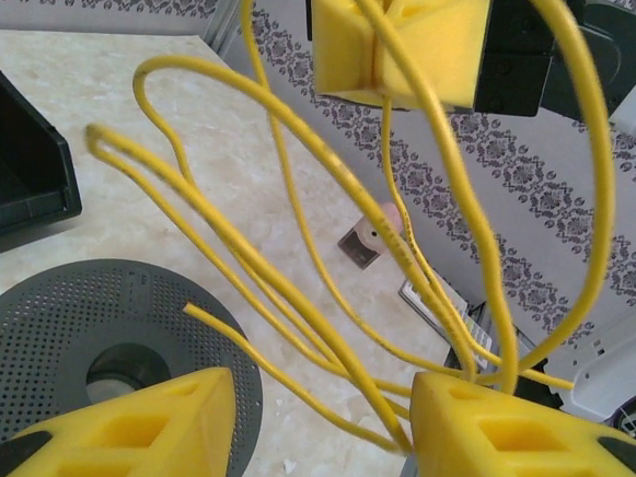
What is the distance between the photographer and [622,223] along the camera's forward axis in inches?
24.49

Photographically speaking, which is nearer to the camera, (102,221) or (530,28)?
(530,28)

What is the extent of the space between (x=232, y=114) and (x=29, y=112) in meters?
0.37

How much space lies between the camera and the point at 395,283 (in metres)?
0.66

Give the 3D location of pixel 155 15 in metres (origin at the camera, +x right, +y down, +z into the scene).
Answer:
(-0.269, -0.369, 0.705)

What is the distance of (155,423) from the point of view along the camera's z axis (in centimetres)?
7.3

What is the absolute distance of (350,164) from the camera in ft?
2.72

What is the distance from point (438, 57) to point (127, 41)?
697mm

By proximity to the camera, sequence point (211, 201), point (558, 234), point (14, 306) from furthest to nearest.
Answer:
1. point (558, 234)
2. point (211, 201)
3. point (14, 306)

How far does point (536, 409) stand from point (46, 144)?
423 millimetres

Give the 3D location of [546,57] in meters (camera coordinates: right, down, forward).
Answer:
(0.088, -0.070, 0.163)

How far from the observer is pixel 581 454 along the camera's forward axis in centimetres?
6.1

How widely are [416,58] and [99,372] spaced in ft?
1.07

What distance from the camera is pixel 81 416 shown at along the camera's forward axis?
71 mm

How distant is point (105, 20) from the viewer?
63.9cm

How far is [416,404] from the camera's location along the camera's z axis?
9.0 cm

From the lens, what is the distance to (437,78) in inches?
4.68

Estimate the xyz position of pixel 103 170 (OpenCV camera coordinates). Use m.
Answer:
(-0.241, -0.077, 0.481)

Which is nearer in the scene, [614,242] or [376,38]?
[376,38]

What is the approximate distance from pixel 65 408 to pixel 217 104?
1.802ft

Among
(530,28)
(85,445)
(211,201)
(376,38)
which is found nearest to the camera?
(85,445)

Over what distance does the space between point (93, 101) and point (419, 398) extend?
58.4 cm
